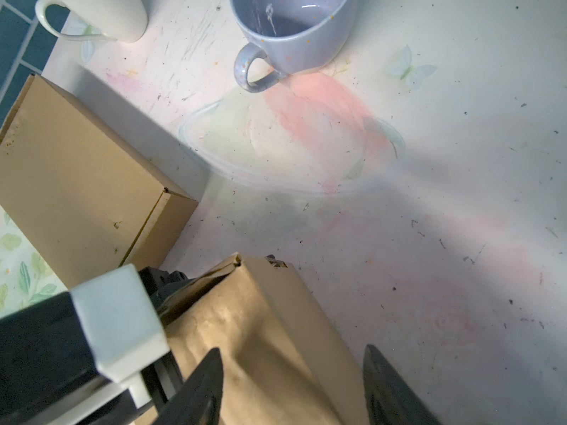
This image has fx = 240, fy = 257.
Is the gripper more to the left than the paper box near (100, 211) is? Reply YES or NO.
NO
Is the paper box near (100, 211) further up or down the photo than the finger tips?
up
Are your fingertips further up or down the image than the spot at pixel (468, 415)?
up
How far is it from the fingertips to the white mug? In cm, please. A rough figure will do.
~43 centimetres
